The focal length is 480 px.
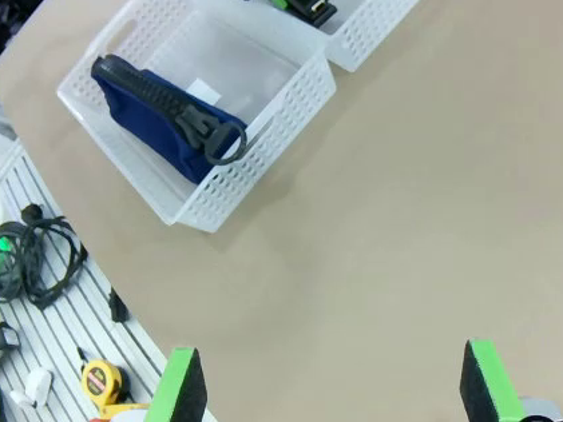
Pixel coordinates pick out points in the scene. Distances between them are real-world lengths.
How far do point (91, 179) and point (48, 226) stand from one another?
0.244 m

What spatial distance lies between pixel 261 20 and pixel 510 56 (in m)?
0.253

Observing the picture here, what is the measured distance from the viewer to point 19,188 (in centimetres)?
85.3

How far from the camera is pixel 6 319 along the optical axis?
0.769 metres

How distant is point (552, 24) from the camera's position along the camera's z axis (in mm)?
407

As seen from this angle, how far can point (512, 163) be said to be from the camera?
1.262 feet

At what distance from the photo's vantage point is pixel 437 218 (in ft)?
1.302

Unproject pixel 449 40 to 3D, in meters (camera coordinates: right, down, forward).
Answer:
(0.166, -0.172, 0.446)

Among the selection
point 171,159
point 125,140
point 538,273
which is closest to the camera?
point 538,273

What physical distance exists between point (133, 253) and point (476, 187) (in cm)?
35.8

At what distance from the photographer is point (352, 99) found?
1.535 feet

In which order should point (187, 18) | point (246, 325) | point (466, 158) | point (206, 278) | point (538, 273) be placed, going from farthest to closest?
point (187, 18)
point (206, 278)
point (246, 325)
point (466, 158)
point (538, 273)

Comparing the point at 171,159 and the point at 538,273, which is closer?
the point at 538,273

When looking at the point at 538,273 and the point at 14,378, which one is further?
the point at 14,378

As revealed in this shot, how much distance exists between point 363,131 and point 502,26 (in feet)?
0.597

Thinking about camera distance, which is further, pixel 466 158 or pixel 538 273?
pixel 466 158

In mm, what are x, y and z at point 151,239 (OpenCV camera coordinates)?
(-140, 30, 511)

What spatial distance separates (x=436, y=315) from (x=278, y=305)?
0.140 metres

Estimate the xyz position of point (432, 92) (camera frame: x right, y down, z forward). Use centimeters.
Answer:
(14.2, -11.3, 43.6)

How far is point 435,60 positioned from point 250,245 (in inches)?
10.03

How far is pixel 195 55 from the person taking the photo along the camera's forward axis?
0.574 metres

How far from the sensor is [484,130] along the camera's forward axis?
0.404m

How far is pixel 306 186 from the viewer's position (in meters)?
0.457
